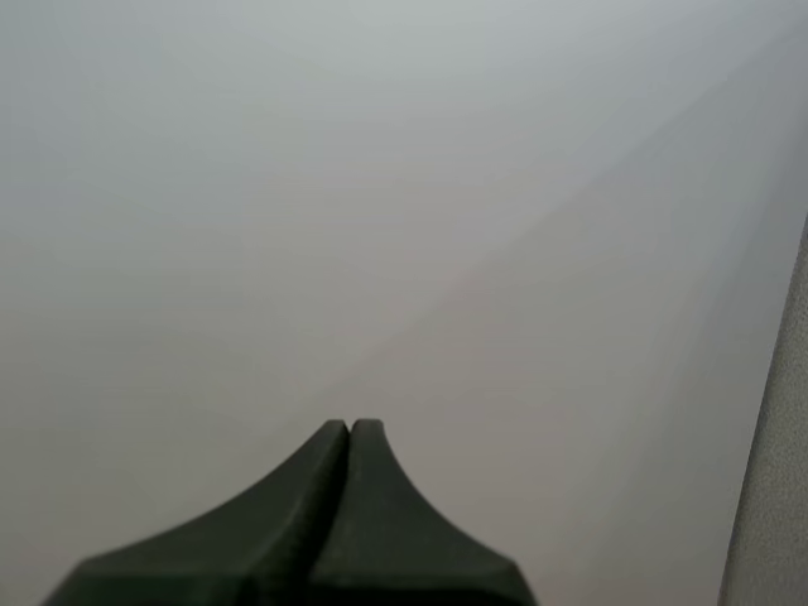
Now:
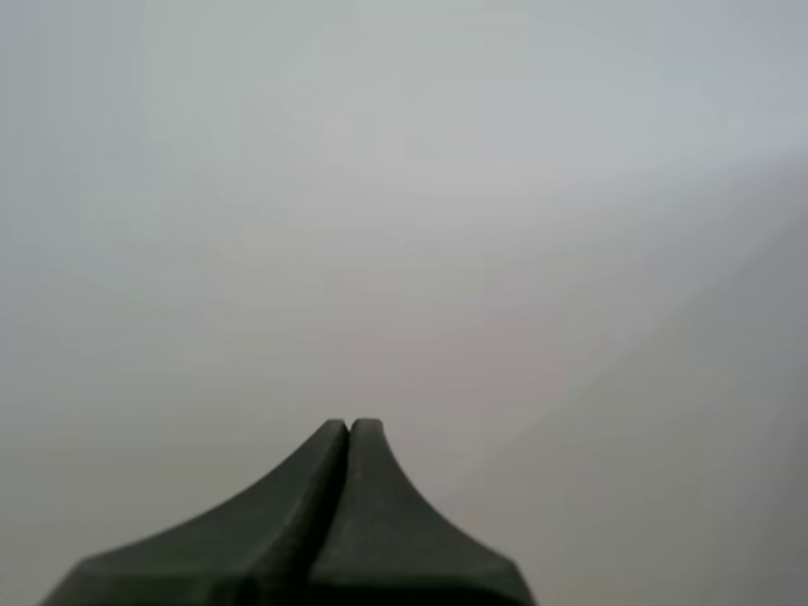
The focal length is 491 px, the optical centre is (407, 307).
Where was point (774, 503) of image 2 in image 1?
[673, 384]
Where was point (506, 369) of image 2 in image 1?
[415, 253]
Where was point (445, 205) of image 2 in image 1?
[338, 42]
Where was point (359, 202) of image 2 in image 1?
[223, 32]
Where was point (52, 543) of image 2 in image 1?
out of view
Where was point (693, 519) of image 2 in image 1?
[600, 405]
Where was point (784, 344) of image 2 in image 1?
[701, 225]
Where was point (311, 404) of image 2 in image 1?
[179, 299]
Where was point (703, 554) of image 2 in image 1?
[606, 438]
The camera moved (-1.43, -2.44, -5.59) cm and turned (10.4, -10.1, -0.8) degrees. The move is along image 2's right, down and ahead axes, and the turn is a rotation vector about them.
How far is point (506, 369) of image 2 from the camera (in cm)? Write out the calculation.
Match in image 1: (415, 253)
Lens distortion: small
With the camera's turn undone = (415, 253) rotated by (-10.4, 10.1, 0.8) degrees = (503, 343)
Disparity in y = 343 − 369 = -26 px
Pixels from centre = 343 − 307 = 36 px
Depth = (focal length × move down − pixels from centre × move ahead) / disparity = (491 × (-2.44) − 36 × (-5.59)) / (-26) = (-1198.04 − (-201.24)) / (-26) = -996.8 / (-26) = 38.3 cm
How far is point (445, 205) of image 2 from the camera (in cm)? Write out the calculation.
Match in image 1: (338, 42)
Lens distortion: small
With the camera's turn undone = (338, 42) rotated by (-10.4, 10.1, 0.8) degrees = (430, 149)
Disparity in y = 149 − 205 = -56 px
Pixels from centre = 149 − 307 = -158 px
Depth = (focal length × move down − pixels from centre × move ahead) / disparity = (491 × (-2.44) − (-158) × (-5.59)) / (-56) = (-1198.04 − 883.22) / (-56) = -2081.26 / (-56) = 37.2 cm
